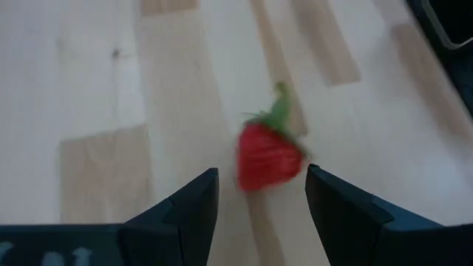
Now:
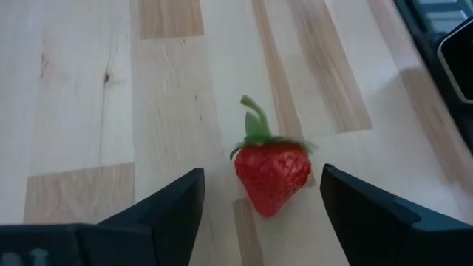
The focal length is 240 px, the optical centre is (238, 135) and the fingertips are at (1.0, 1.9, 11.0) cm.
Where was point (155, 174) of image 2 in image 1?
[165, 133]
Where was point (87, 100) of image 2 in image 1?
[101, 73]
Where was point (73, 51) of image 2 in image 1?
[84, 32]
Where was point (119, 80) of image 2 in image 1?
[126, 54]
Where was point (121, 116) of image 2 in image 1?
[131, 85]
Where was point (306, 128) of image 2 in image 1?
[297, 84]
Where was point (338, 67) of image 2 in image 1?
[327, 26]
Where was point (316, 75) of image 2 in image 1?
[306, 35]
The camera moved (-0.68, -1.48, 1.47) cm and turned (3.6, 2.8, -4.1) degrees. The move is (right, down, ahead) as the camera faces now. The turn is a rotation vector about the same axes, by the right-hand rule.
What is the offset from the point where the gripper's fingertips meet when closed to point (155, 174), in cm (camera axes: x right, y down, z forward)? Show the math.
Same point in image 1: (165, 133)
Lens distortion: small
With the camera's turn undone = (165, 133) rotated by (-3.6, -2.8, 4.1) degrees = (152, 142)
Shift in y = 142 - 174 = -32 px
Pixels from centre = 142 - 135 = 7 px
Depth = (focal length * move down - pixels from centre * move ahead) / shift = (240 * (-1.48) - 7 * 1.47) / (-32) = (-355.2 - 10.29) / (-32) = -365.49 / (-32) = 11.4 cm
Right of the camera = (x - centre x) * depth / focal length = (155 - 238) * 11.4 / 240 = -3.9 cm
Down from the camera = (y - centre y) * depth / focal length = (174 - 135) * 11.4 / 240 = 1.9 cm
From the fingertips = (right, down, depth) - fingertips = (-3.9, 1.9, 11.4) - (1.0, 1.9, 11.0) = (-4.9, 0.0, 0.4) cm
Would the fingertips close on that exact spot? maybe
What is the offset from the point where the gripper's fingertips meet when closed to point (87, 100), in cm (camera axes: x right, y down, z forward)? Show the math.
Same point in image 1: (101, 73)
Lens distortion: small
With the camera's turn undone = (101, 73) rotated by (-3.6, -2.8, 4.1) degrees = (92, 77)
Shift in y = 77 - 100 = -23 px
Pixels from centre = 77 - 135 = -58 px
Depth = (focal length * move down - pixels from centre * move ahead) / shift = (240 * (-1.48) - (-58) * 1.47) / (-23) = (-355.2 - (-85.26)) / (-23) = -269.94 / (-23) = 11.7 cm
Right of the camera = (x - centre x) * depth / focal length = (87 - 238) * 11.7 / 240 = -7.4 cm
Down from the camera = (y - centre y) * depth / focal length = (100 - 135) * 11.7 / 240 = -1.7 cm
From the fingertips = (right, down, depth) - fingertips = (-7.4, -1.7, 11.7) - (1.0, 1.9, 11.0) = (-8.4, -3.6, 0.7) cm
Would the fingertips close on that exact spot? no
